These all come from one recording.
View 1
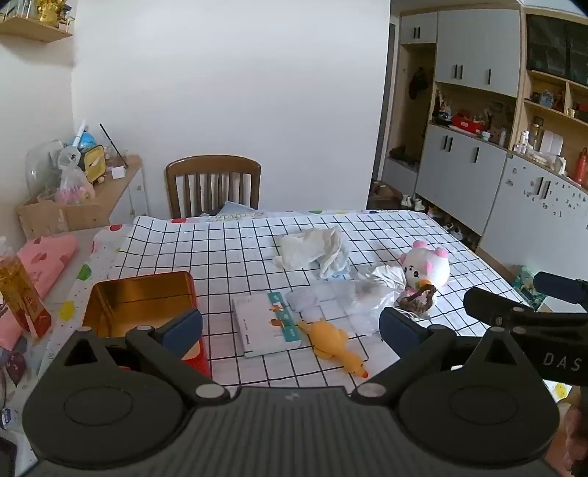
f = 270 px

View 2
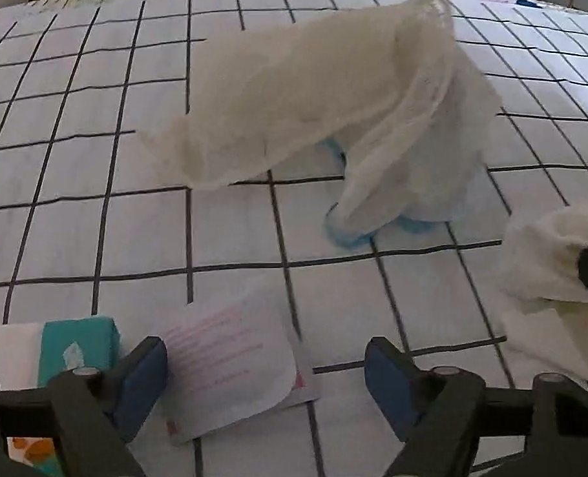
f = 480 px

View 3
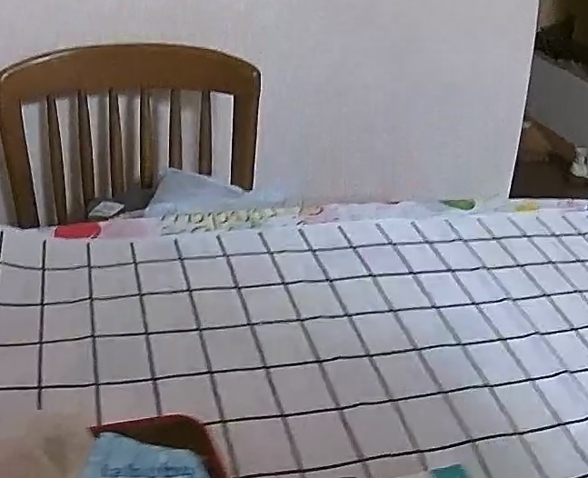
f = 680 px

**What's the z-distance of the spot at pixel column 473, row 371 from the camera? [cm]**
47.7

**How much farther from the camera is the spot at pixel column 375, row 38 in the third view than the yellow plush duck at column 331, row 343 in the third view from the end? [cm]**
95.7

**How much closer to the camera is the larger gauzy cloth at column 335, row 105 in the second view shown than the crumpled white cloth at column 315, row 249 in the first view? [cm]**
35.3

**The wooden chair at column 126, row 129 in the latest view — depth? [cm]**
119.0

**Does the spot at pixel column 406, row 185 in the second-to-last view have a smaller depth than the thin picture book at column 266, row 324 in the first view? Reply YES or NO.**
YES.

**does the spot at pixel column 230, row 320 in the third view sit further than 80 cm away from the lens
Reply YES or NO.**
NO.

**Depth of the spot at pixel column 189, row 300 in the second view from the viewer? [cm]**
18.1

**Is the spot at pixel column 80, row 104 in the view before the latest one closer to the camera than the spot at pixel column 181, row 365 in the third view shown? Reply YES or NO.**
YES.

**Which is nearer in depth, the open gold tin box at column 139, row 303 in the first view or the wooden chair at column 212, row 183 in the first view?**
open gold tin box

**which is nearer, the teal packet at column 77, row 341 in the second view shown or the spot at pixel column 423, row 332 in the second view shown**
teal packet at column 77, row 341 in the second view shown

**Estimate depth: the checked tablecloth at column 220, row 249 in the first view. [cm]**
60.3

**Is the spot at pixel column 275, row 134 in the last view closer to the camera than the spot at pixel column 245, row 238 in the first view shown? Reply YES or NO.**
NO.

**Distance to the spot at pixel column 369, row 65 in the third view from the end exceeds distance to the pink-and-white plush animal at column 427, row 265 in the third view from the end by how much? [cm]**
74.6

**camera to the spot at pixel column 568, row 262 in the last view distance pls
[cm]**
63.1

